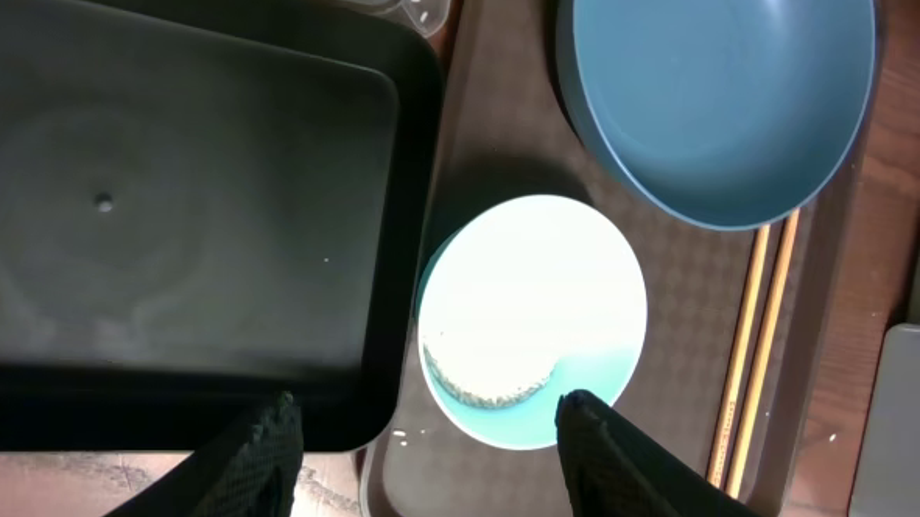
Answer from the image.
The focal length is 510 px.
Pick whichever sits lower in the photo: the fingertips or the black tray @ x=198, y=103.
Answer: the fingertips
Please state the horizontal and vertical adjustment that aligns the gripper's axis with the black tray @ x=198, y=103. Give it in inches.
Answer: 4.0 in left and 1.1 in up
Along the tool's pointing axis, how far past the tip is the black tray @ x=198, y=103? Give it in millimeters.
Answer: 160 mm
